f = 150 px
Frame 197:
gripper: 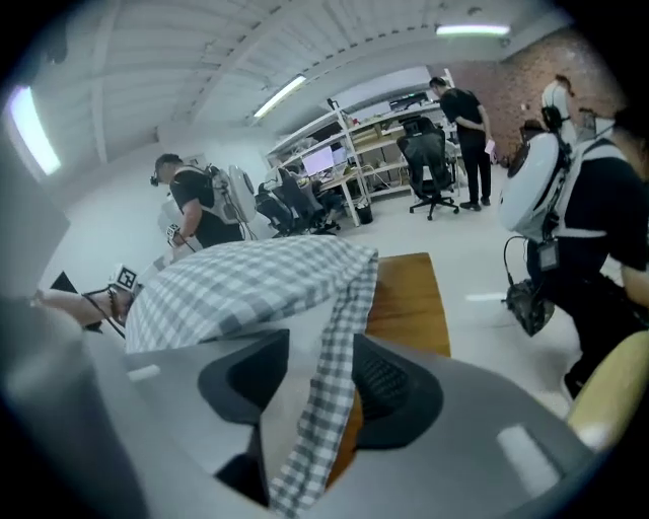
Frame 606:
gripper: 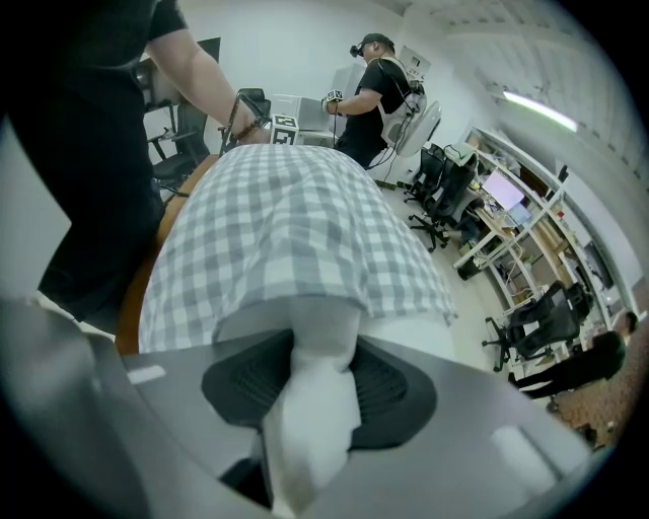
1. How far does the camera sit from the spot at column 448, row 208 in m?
About 1.39 meters.
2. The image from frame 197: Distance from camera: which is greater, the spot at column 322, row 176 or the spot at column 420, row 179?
The spot at column 322, row 176.
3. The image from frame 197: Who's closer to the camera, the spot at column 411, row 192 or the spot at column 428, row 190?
The spot at column 428, row 190.
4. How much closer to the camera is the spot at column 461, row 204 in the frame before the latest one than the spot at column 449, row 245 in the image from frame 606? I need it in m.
0.47 meters.
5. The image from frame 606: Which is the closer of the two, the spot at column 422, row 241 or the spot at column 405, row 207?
The spot at column 422, row 241.
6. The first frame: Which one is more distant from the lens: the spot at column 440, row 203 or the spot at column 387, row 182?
The spot at column 387, row 182.
